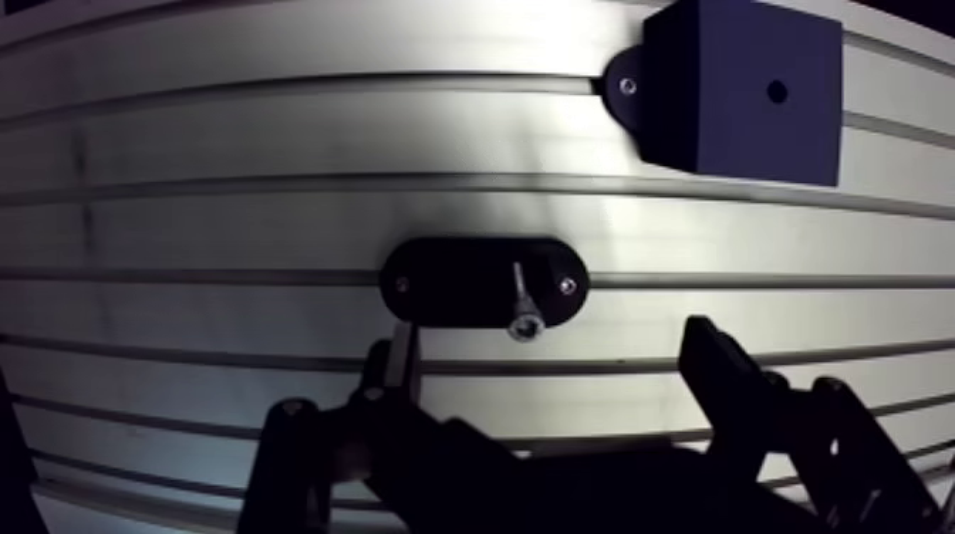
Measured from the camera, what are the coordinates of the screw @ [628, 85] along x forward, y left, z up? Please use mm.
[244, -83, 90]
